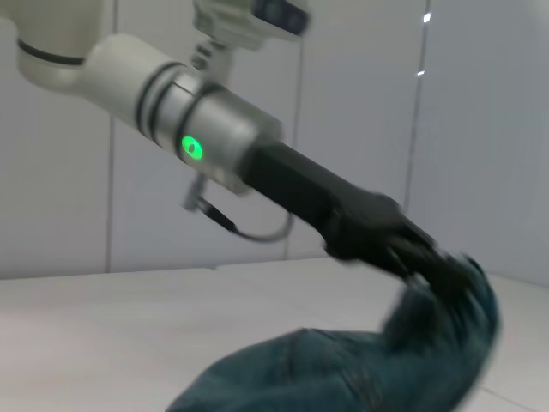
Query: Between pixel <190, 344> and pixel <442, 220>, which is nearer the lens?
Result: pixel <190, 344>
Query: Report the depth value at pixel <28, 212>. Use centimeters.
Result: 82.7 centimetres
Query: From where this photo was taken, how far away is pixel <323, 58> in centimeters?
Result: 103.2 centimetres
